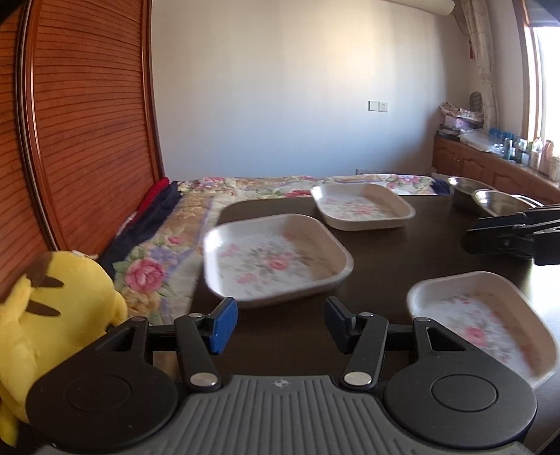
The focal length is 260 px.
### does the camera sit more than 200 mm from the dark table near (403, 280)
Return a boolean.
true

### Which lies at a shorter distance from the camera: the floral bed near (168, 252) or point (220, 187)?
the floral bed near (168, 252)

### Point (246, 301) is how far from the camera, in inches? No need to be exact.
~9 in

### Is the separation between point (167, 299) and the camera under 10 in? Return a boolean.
false

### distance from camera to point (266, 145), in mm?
~2000 mm

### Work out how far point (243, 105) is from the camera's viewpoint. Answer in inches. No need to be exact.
~72 in

